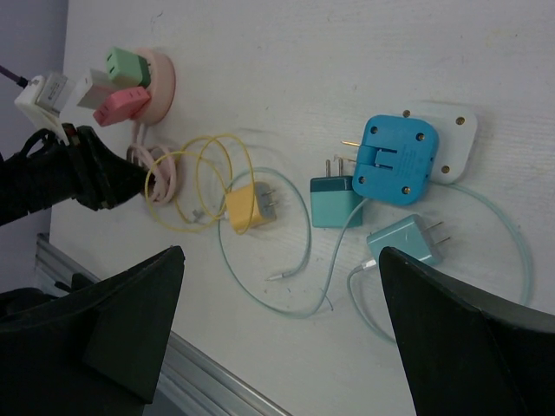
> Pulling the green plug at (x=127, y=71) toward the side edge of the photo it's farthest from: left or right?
right
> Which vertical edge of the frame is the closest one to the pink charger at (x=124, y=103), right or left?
left
